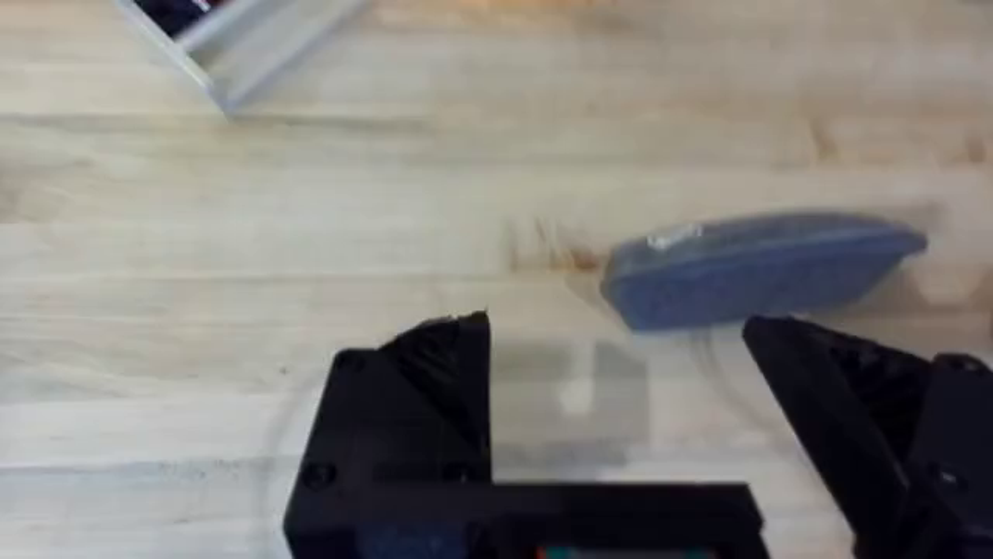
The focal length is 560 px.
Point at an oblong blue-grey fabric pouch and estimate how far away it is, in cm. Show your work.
Position in the image: (773, 264)
Endpoints: (601, 289), (926, 243)
Span in pixels = √((926 − 601)² + (289 − 243)²) = 328 px
Physical span ≈ 23.7 cm
Depth = focal length × physical span ÷ span in pixels = 560 × 23.7 ÷ 328 = 40.5 cm
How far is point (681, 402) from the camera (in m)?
0.46
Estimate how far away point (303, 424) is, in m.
0.43
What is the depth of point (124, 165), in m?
0.45
